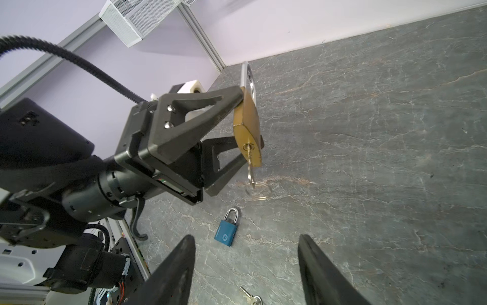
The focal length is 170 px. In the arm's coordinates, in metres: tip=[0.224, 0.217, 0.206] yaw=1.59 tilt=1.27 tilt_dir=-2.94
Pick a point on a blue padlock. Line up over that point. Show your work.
Blue padlock: at (227, 228)
Spot straight below the gripper: (323, 285)
Gap right in the image ≈ -0.142 m
Gap up in the image ≈ 0.088 m
Image right, in the arm's axes = (cos(yaw), sin(yaw)) = (cos(1.59), sin(1.59)) = (-0.019, 1.000)
Image up, in the arm's axes = (-sin(yaw), cos(yaw)) = (-1.000, -0.019)
Move = gap right × image right + gap up × image up = -0.142 × (-0.019, 1.000) + 0.088 × (-1.000, -0.019) = (-0.085, -0.144) m
Target = tip + move = (0.224, 0.217) + (-0.085, -0.144) = (0.139, 0.073) m
Length of the move = √((-0.085)² + (-0.144)²) = 0.167 m
Lined up before the move (within 0.02 m)? 0.167 ≥ 0.02, so no
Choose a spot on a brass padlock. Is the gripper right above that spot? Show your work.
Brass padlock: at (246, 122)
Spot straight below the gripper: (323, 285)
Gap right in the image ≈ 0.011 m (as if seen from straight overhead; perspective puts the point's pixel left of the landing spot)
Gap up in the image ≈ 0.076 m
Image right, in the arm's axes = (cos(yaw), sin(yaw)) = (cos(1.59), sin(1.59)) = (-0.019, 1.000)
Image up, in the arm's axes = (-sin(yaw), cos(yaw)) = (-1.000, -0.019)
Move = gap right × image right + gap up × image up = 0.011 × (-0.019, 1.000) + 0.076 × (-1.000, -0.019) = (-0.076, 0.010) m
Target = tip + move = (0.224, 0.217) + (-0.076, 0.010) = (0.148, 0.227) m
Length of the move = √((-0.076)² + 0.010²) = 0.077 m
Lined up (within 0.02 m)? 0.077 ≥ 0.02, so no
